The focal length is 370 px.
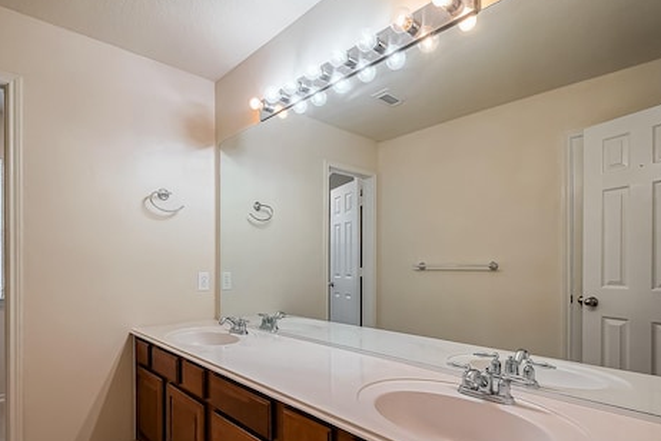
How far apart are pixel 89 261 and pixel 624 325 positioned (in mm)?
2357

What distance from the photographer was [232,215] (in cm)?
248

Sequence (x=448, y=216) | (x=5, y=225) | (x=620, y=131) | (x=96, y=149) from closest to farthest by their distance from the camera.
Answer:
(x=620, y=131) → (x=448, y=216) → (x=5, y=225) → (x=96, y=149)

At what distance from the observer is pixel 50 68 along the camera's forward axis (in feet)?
6.35

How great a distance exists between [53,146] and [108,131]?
12.0 inches

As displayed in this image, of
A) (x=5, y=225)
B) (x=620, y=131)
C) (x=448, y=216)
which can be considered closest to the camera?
(x=620, y=131)

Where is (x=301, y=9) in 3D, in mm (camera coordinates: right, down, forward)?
(-167, -1087, 1992)

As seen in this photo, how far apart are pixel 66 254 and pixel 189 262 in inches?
28.3

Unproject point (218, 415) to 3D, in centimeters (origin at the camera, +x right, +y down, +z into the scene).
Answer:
(-46, 79, 142)

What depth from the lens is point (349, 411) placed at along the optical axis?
3.28 feet

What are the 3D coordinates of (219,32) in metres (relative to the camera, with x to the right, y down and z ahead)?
(-0.64, -1.05, 2.11)

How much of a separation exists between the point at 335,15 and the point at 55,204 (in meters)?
1.76

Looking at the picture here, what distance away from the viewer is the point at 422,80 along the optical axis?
5.26ft

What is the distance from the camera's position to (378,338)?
164 centimetres

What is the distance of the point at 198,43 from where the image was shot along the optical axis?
220 cm

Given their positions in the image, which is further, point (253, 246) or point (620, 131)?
point (253, 246)

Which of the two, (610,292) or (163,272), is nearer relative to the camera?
(610,292)

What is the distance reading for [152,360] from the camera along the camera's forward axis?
1.92 metres

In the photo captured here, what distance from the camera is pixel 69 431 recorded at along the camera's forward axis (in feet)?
6.13

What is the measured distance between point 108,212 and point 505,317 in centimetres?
208

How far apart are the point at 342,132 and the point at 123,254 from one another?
1.46 meters

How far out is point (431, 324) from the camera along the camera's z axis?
59.7 inches
